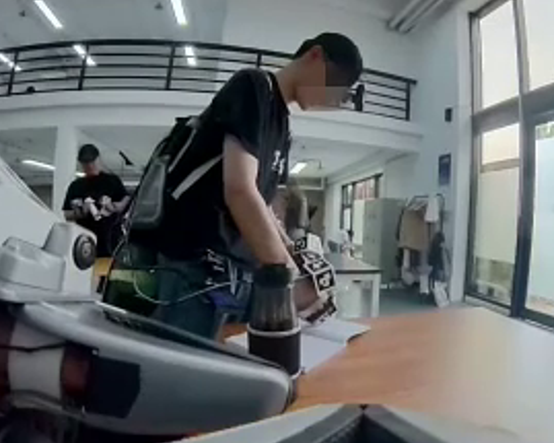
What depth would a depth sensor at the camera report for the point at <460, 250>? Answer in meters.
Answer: Estimated at 3.66 metres.
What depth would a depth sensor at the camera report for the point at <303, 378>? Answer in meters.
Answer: Estimated at 0.59 metres.
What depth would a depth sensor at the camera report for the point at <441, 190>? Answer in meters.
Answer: Estimated at 3.94 metres.
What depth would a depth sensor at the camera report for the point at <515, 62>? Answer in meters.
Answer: Estimated at 2.91 metres.
